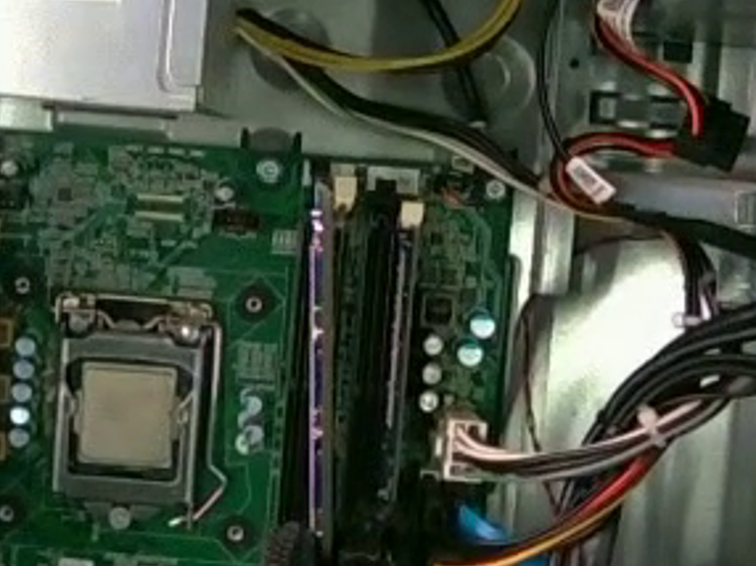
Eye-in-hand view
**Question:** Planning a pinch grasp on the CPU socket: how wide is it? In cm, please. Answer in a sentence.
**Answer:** I'd estimate 4.6 centimetres.

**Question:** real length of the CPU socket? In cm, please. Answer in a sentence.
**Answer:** I make the CPU socket about 6.5 centimetres.

